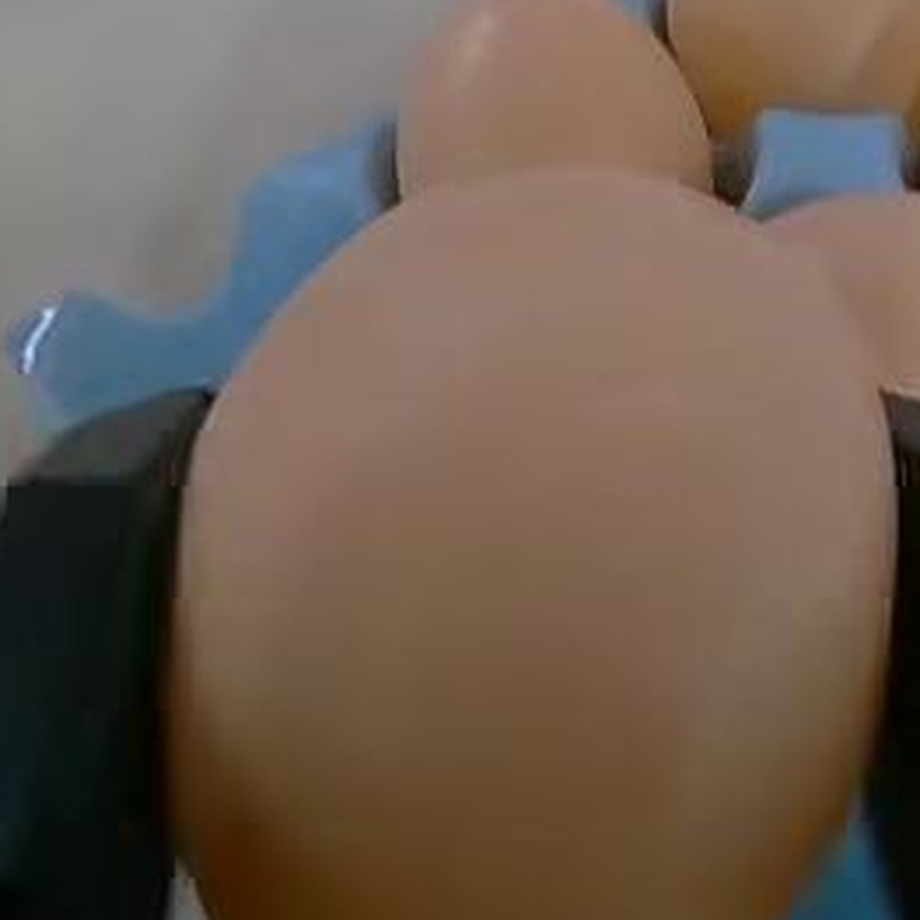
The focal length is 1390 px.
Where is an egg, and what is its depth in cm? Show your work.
Pixel: (536, 547)
Opposite edges: (173, 605), (884, 658)
Span in pixels = sqrt((884 - 173)^2 + (658 - 605)^2) = 713 px
Physical span: about 3.9 cm
Distance = focal length * physical span / span in pixels = 1390 * 3.9 / 713 = 7.6 cm
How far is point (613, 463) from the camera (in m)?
0.071
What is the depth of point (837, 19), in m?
0.185
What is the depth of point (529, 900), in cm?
6.8
